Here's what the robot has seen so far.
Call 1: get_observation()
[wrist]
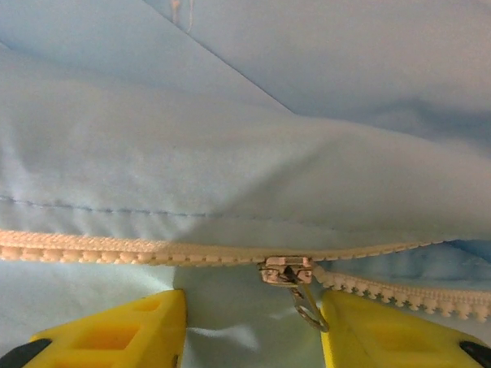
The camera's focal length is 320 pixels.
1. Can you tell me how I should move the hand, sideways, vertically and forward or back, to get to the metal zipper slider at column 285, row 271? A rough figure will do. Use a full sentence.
The fingertips will meet the metal zipper slider at column 285, row 271 after a gripper-frame move of 8mm right, 18mm up and 5mm back.
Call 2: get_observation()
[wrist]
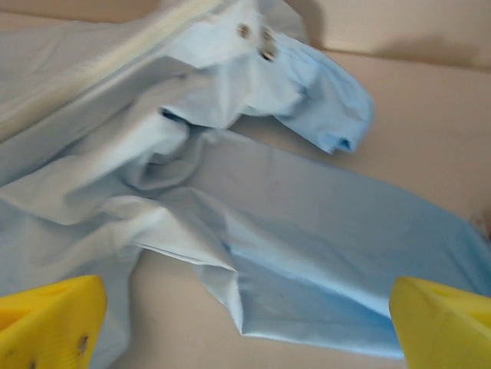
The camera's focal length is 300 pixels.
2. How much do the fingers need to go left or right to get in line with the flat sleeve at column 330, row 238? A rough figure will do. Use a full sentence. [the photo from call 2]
For the fingers to line up with the flat sleeve at column 330, row 238, the hand should shift 75mm right.
